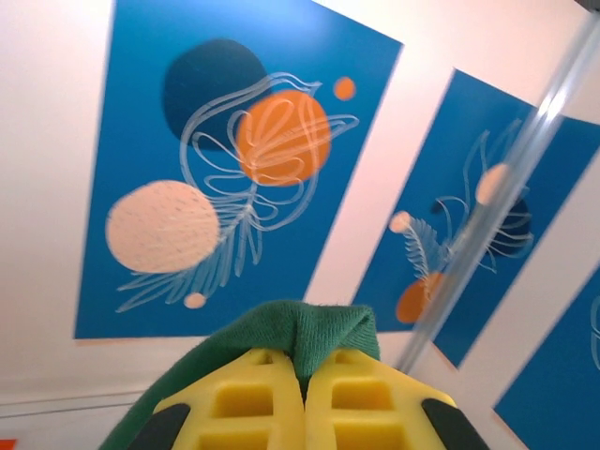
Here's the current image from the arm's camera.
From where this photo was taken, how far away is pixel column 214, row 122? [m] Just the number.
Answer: 0.544
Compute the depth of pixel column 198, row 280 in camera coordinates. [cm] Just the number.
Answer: 66.1
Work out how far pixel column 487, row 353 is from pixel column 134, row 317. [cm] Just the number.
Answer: 76.3
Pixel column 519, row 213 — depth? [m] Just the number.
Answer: 0.813
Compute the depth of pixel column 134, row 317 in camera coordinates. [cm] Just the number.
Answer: 64.7
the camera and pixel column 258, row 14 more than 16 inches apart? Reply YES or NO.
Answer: YES
